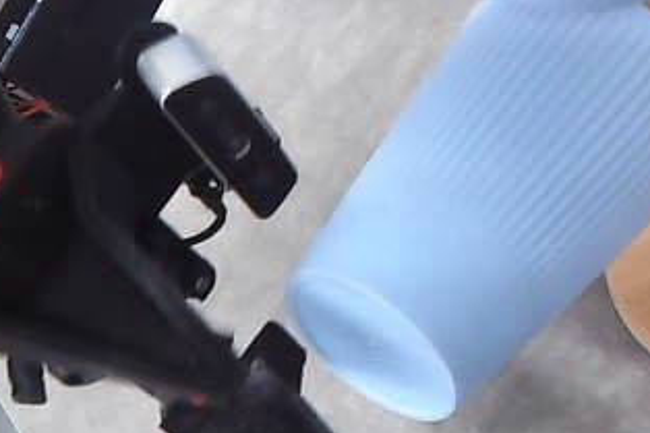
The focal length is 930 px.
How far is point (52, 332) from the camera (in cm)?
25.7
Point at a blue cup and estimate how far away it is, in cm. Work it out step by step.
Location: (562, 123)
Edge pixels: (409, 106), (586, 283)
Span in the image = sqrt((586 - 409)^2 + (283 - 106)^2) = 250 px
Physical span: about 6.9 cm
Depth = focal length * physical span / span in the image = 930 * 6.9 / 250 = 25.7 cm
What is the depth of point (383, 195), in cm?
25.3
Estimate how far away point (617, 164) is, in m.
0.241
